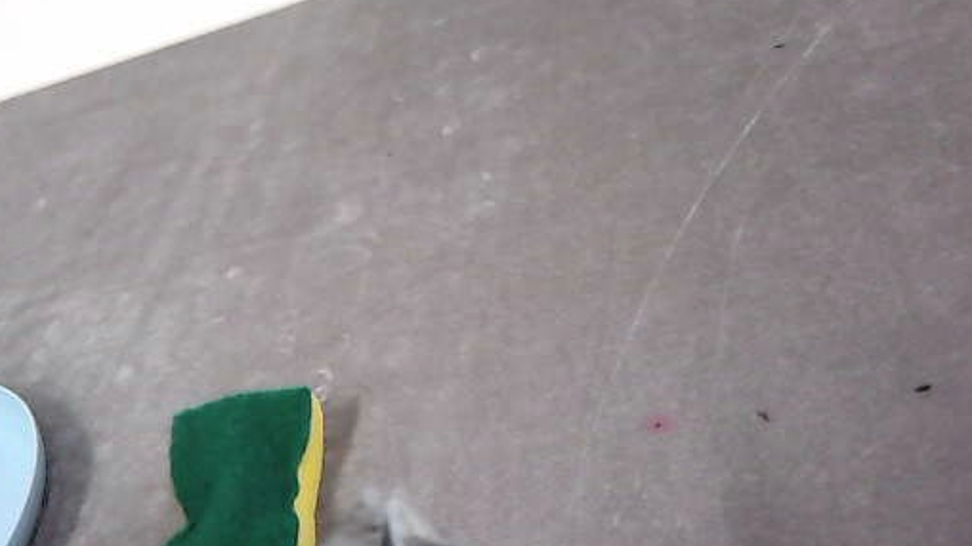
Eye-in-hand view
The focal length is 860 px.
What about the sponge, within 39 centimetres of the jaw tips? Write 1 for yes and 0 for no.
1
